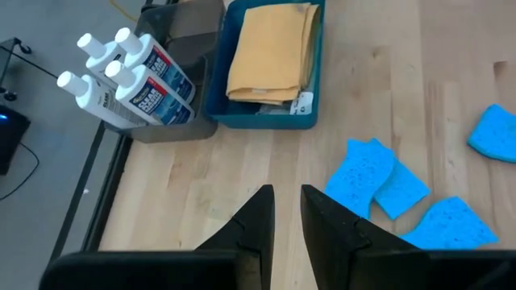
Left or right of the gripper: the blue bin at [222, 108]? Left.
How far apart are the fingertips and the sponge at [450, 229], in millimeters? Approximately 323 millimeters.
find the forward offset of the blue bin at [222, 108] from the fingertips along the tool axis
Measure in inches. Approximately 14.6 inches.
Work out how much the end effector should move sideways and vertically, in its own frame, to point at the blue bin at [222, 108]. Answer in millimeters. 79 millimeters to the left, then 39 millimeters down.
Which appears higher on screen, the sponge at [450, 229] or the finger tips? The finger tips.
